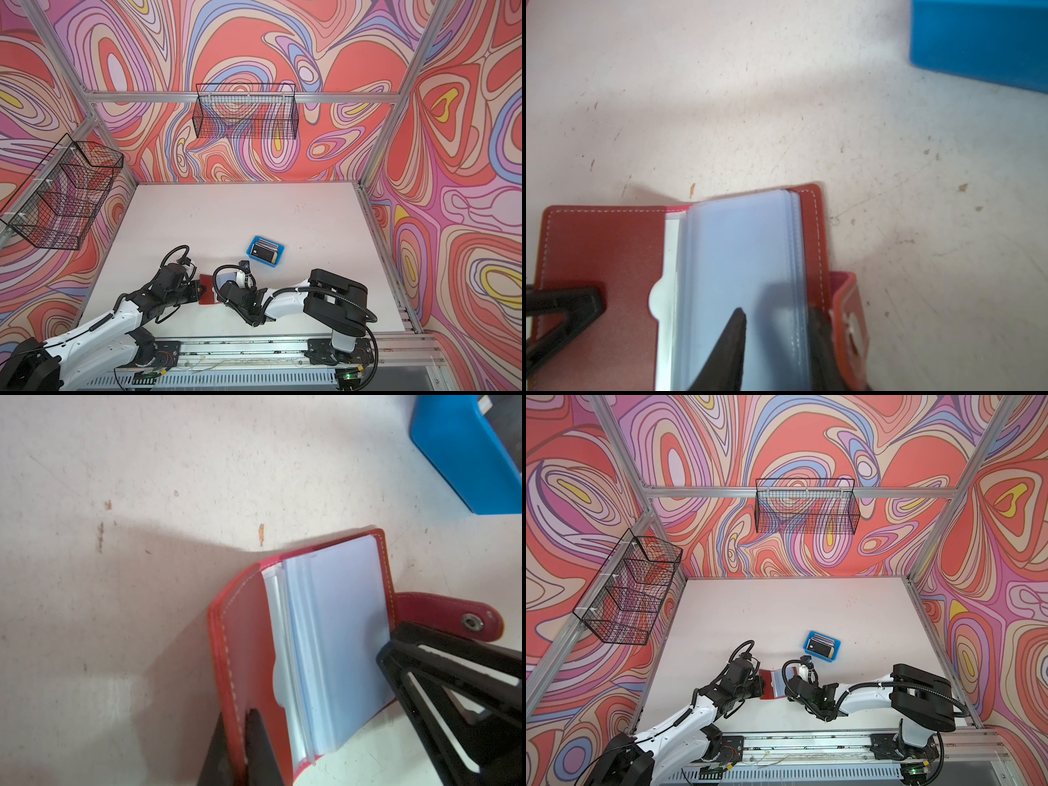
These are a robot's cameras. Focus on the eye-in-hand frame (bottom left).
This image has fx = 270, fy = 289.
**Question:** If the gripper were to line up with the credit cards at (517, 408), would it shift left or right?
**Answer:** It's right for the credit cards at (517, 408).

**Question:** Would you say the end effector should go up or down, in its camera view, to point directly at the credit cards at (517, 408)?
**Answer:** Up, in the image.

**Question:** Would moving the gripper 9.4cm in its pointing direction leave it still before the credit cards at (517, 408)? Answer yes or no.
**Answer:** yes

